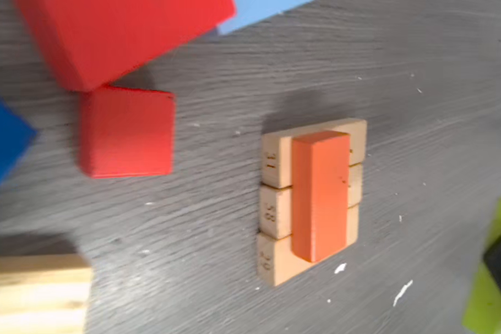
Pick the nearer of the short tan block @ (39, 288) and the orange bar @ (317, 151).
(A) the orange bar (B) the short tan block
B
how wide the red cube @ (127, 116) is?
(A) 7 millimetres (B) 15 millimetres (C) 32 millimetres (D) 3 millimetres
C
Please, the length of the orange bar @ (317, 151)?
(A) 62 millimetres (B) 88 millimetres
A
